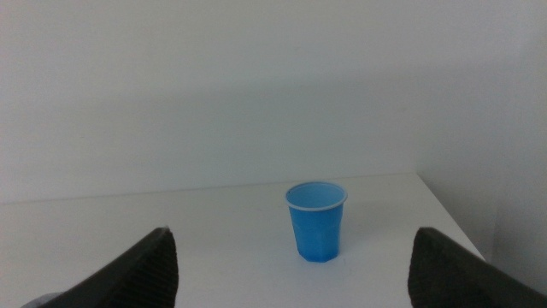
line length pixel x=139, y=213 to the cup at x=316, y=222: 32.5 cm.
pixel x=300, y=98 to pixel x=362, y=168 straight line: 15.8 cm.
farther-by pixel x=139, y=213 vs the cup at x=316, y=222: 20.1 cm.
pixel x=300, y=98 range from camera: 60.6 cm.
